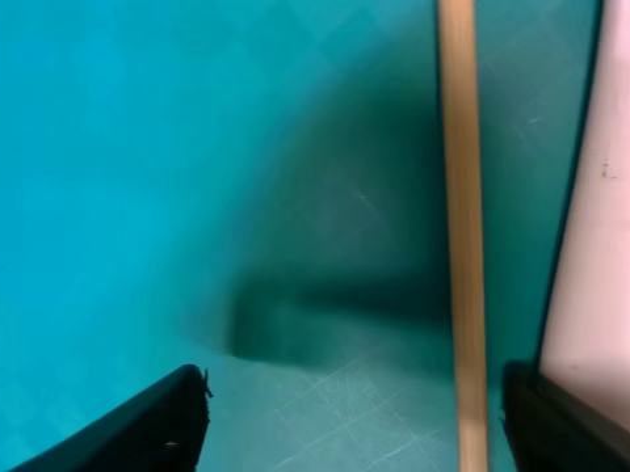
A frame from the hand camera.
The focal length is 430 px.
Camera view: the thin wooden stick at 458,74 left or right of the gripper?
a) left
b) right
b) right

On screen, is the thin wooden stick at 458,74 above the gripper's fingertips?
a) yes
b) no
a) yes

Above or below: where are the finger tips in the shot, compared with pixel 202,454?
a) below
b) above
b) above

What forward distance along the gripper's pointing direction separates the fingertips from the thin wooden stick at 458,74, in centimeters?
2.0 cm

